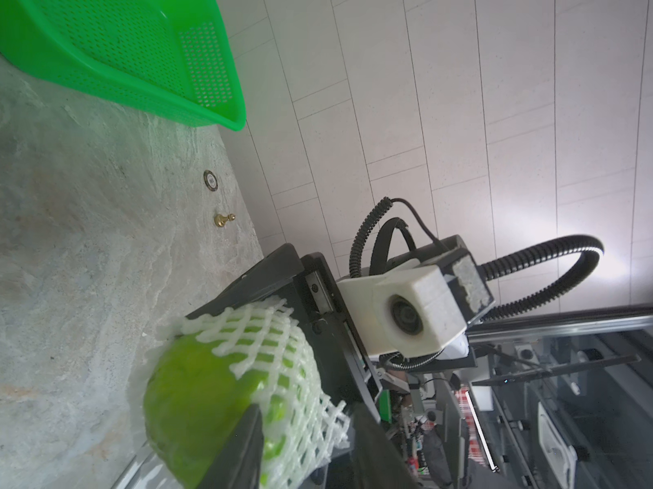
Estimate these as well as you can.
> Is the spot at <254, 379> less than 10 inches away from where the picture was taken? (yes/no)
yes
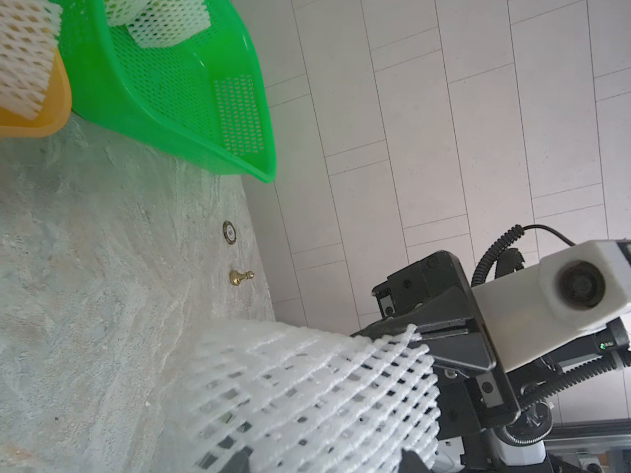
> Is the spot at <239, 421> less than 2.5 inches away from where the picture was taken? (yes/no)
no
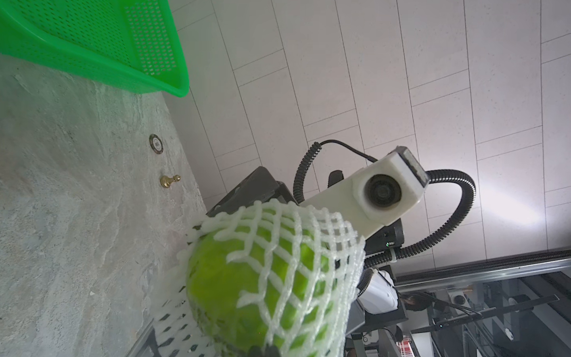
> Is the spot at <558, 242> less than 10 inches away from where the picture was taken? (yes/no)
no
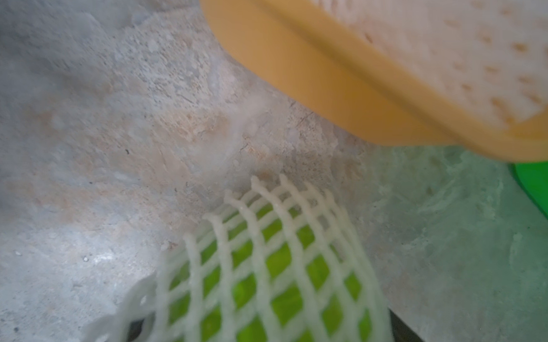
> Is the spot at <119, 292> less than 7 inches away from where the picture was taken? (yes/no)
yes
